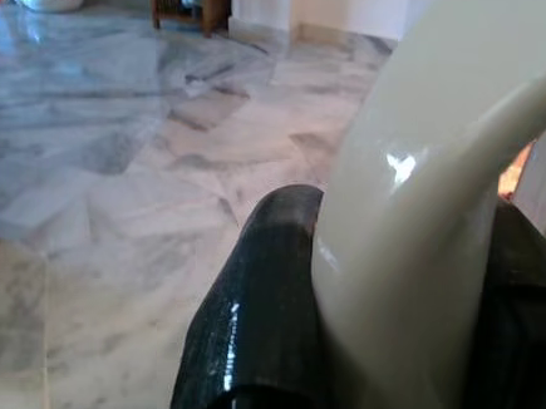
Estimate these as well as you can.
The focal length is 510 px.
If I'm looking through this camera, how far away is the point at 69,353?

103.8 cm.

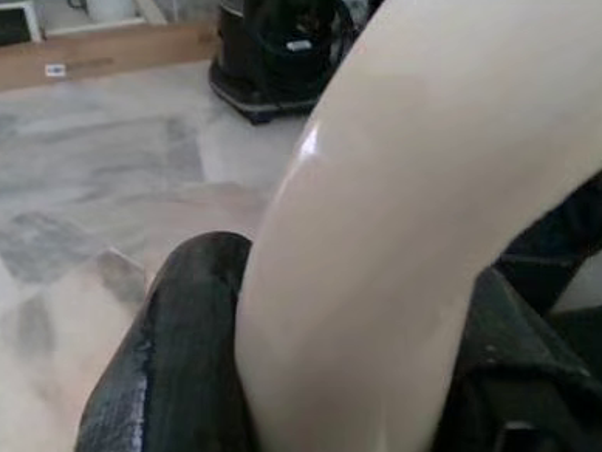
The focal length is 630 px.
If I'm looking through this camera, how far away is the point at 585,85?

7.6 cm.

